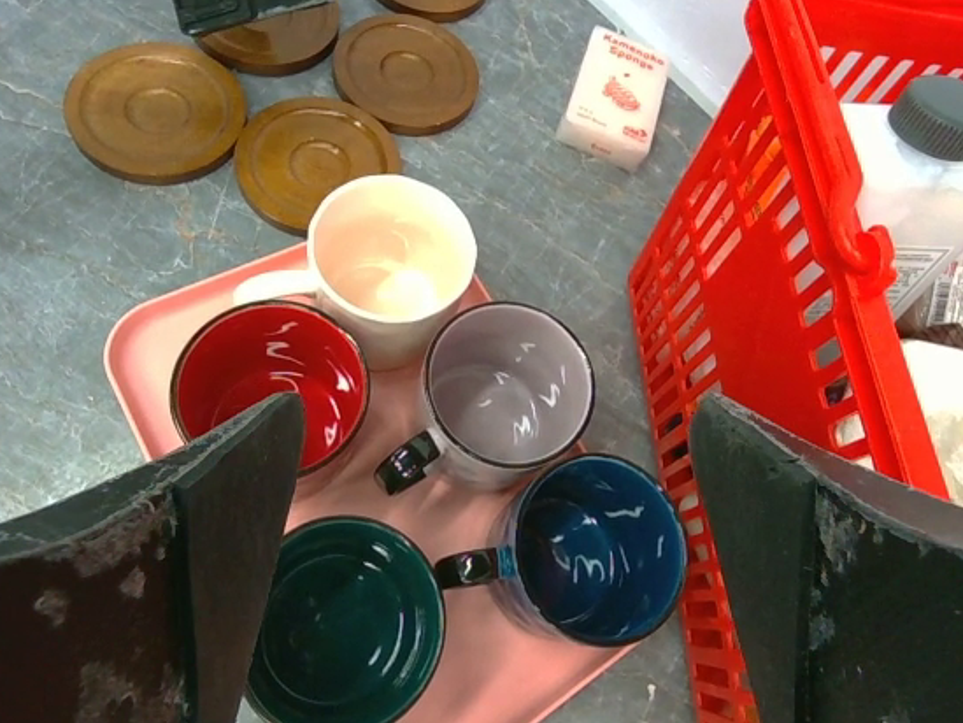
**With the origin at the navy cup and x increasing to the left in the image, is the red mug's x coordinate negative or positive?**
positive

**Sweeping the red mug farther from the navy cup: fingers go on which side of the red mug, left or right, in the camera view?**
right

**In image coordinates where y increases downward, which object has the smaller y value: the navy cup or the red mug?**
the red mug

